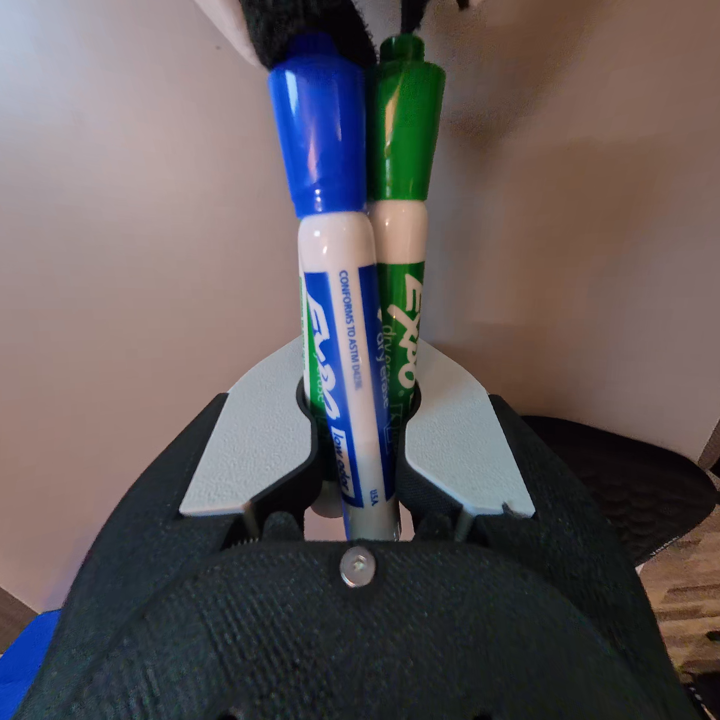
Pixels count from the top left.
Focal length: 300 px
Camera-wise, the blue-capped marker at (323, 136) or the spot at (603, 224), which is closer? The blue-capped marker at (323, 136).
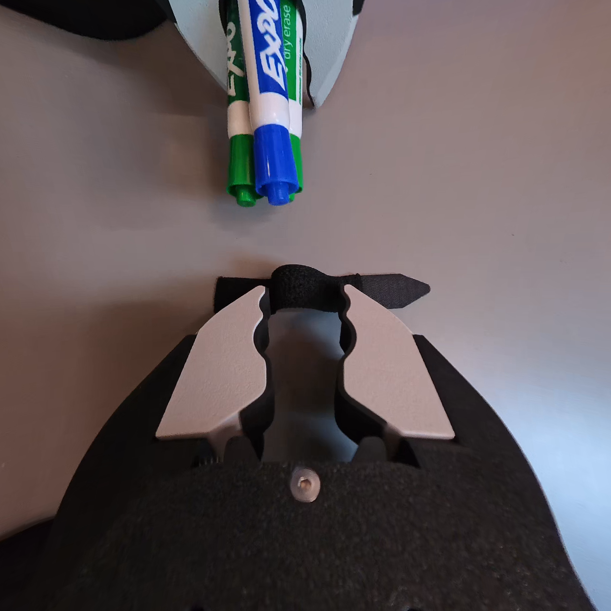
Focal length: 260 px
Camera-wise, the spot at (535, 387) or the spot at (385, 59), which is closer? The spot at (535, 387).
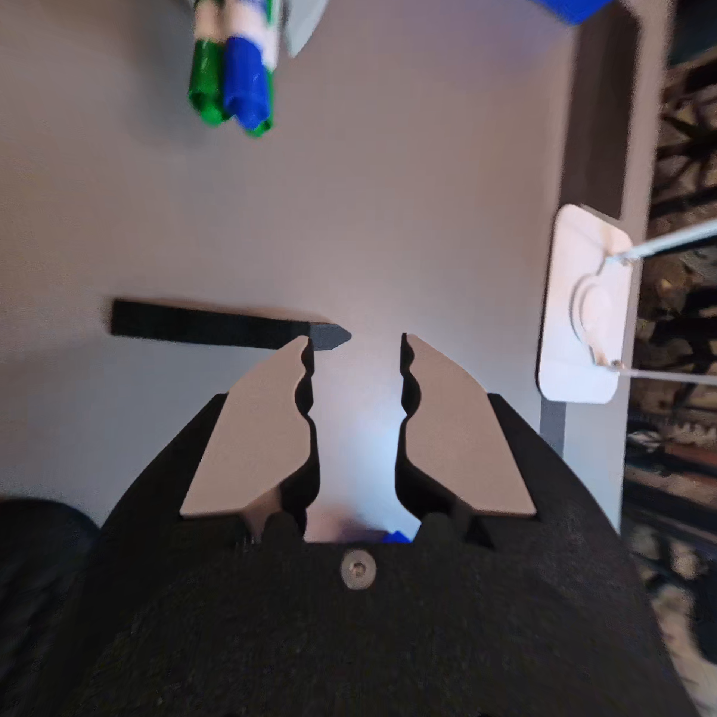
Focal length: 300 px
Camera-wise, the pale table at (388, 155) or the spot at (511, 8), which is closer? The pale table at (388, 155).
